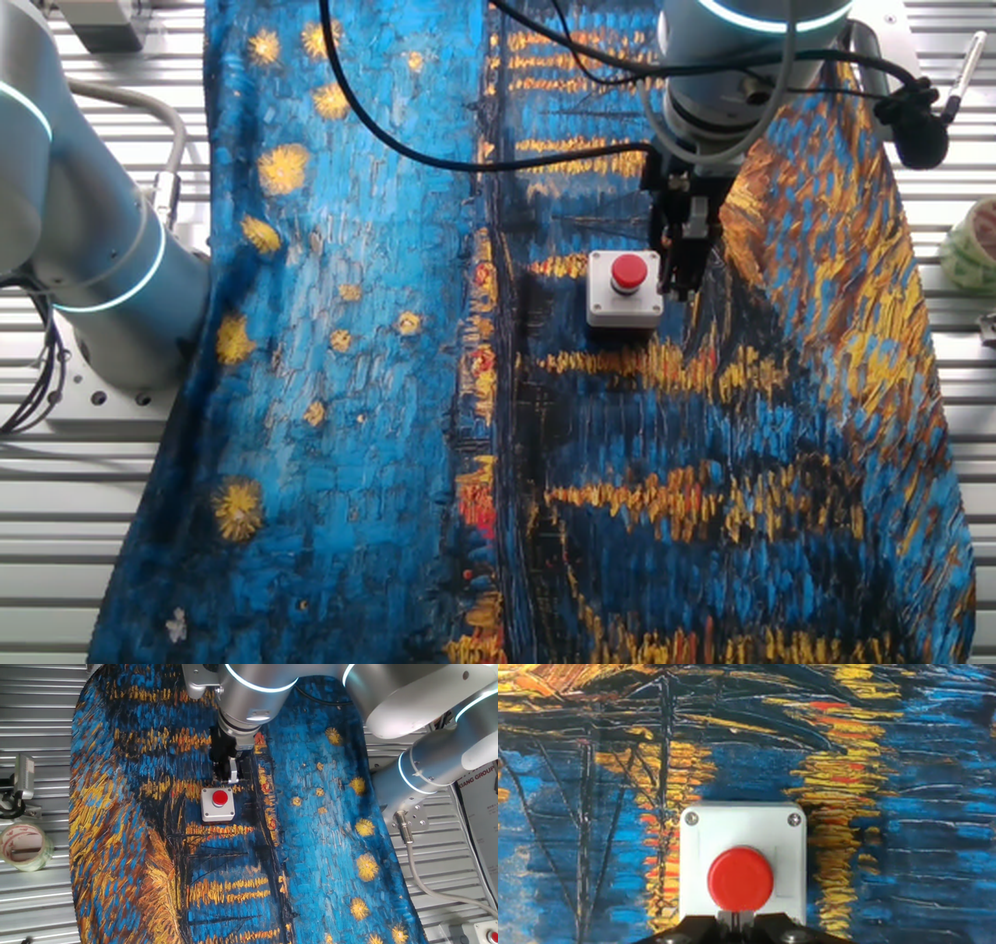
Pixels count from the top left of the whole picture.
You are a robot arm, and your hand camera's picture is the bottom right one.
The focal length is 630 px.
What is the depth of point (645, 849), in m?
0.393
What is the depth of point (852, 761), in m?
0.389
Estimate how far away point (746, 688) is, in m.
0.390
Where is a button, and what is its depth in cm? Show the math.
Position in the image: (742, 876)
Edge pixels: (707, 879), (772, 879)
Size in pixels = 772 − 707 = 65 px
Real size ≈ 3.2 cm
Depth = focal length × real size ÷ size in pixels = 630 × 3.2 ÷ 65 = 31.0 cm
